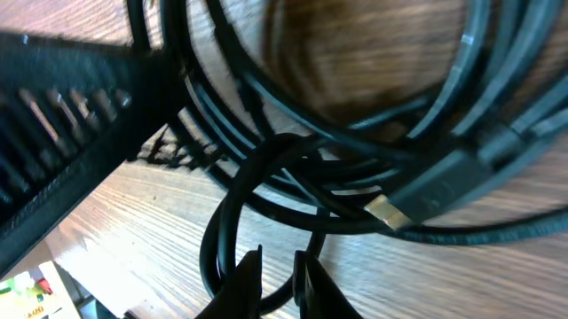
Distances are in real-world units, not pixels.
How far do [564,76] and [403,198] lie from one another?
0.159 ft

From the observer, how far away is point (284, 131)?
0.129 m

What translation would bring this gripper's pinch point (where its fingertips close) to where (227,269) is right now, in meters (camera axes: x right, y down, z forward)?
(-0.018, 0.002, 0.000)

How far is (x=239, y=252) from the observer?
187 mm

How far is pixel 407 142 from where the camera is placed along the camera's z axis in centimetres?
9.4

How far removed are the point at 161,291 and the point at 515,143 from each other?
0.337 metres

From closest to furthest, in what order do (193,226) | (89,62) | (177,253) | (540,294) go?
1. (89,62)
2. (540,294)
3. (193,226)
4. (177,253)

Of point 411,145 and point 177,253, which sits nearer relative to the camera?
point 411,145

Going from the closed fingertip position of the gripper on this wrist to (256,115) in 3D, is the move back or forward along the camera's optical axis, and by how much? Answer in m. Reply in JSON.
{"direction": "forward", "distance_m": 0.027}

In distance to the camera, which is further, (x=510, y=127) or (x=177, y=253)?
(x=177, y=253)

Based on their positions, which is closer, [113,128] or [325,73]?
[113,128]

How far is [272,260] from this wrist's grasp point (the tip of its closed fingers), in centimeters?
8.1

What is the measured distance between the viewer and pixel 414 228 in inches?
4.18

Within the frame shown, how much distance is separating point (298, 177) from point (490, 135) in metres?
0.060

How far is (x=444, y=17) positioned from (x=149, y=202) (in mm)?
239

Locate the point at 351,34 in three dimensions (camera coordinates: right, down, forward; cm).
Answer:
(2.4, -4.3, 9.8)

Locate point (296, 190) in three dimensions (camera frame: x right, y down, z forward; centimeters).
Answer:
(0.6, 1.3, 11.7)

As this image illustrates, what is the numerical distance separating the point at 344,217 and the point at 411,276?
4.3cm

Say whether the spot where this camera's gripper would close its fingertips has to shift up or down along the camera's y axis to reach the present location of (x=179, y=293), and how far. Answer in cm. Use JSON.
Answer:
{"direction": "down", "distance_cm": 9.7}

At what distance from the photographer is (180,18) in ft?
0.320

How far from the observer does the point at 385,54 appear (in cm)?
9.4

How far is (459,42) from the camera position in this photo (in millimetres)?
81

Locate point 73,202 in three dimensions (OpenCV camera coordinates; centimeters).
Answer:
(-5.9, 1.2, 8.0)

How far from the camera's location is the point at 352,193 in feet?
0.370

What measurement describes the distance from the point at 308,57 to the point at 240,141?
41 mm

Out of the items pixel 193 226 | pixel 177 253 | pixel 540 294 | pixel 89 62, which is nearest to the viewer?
pixel 89 62

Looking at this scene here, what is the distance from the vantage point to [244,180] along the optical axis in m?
0.095
